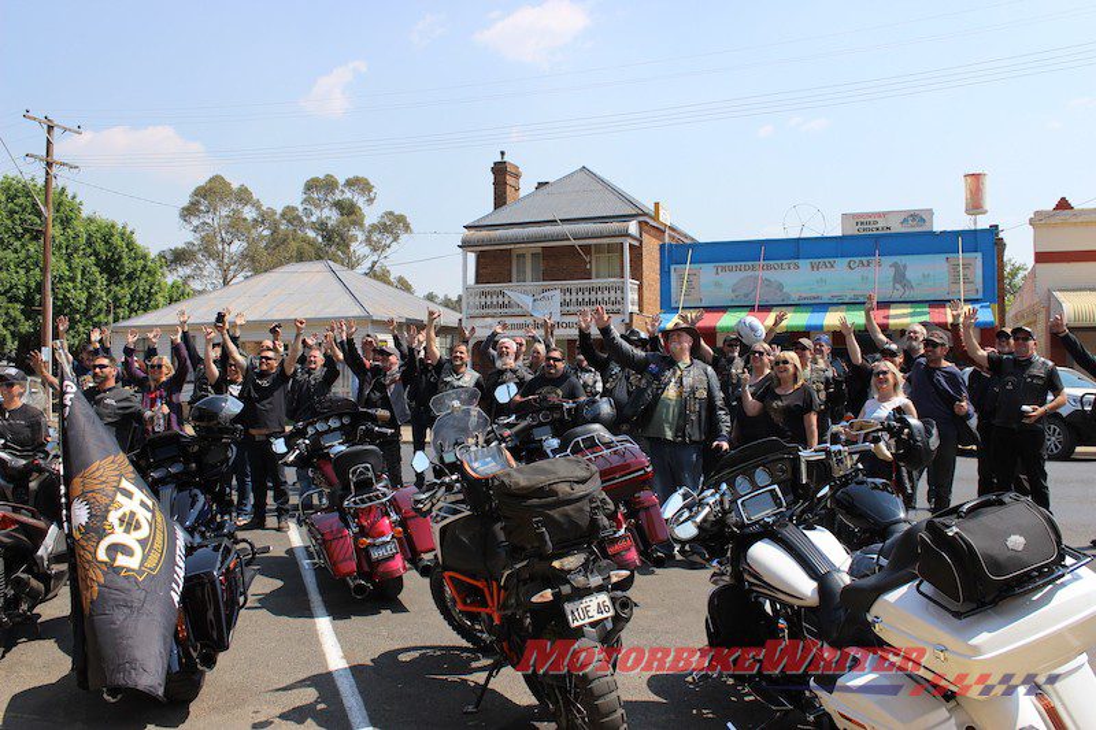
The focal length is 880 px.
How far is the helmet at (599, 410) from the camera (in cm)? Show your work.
Edges: (581, 412), (616, 413)
Actual span ≈ 25.1 cm
Span in the image = √((616 − 581)² + (413 − 412)²) = 35 px
Distance = focal length × actual span ÷ span in the image = 880 × 25.1 ÷ 35 = 631.1 cm
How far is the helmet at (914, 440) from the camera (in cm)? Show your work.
Edges: (909, 417), (909, 470)
Actual span ≈ 23.8 cm
Span in the image = 470 − 417 = 53 px
Distance = focal length × actual span ÷ span in the image = 880 × 23.8 ÷ 53 = 395.2 cm
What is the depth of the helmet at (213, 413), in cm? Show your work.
Edges: (190, 411), (243, 410)
Actual span ≈ 33.8 cm
Span in the image = √((243 − 190)² + (411 − 410)²) = 53 px
Distance = focal length × actual span ÷ span in the image = 880 × 33.8 ÷ 53 = 561.2 cm
